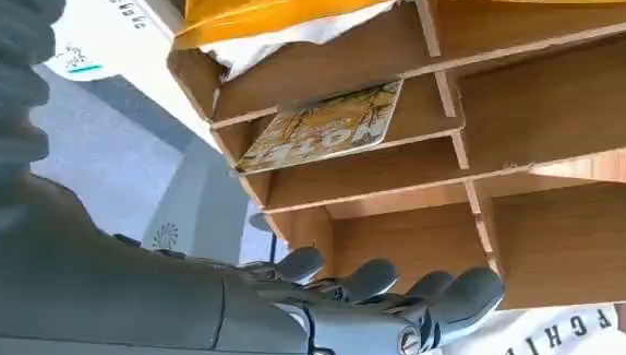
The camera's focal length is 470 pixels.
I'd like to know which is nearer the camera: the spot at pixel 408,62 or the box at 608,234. The spot at pixel 408,62 is nearer.
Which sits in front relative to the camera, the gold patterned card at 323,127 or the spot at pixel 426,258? That would be the gold patterned card at 323,127.
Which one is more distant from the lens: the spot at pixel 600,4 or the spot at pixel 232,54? Farther: the spot at pixel 232,54
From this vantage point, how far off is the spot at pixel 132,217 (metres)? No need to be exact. About 2.60 metres.
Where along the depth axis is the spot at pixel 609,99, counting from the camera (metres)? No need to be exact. The depth is 0.17 metres.
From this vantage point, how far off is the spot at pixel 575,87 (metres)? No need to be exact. 0.18 metres, roughly.
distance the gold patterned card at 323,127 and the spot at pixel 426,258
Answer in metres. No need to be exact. About 0.13 metres, straight-line.
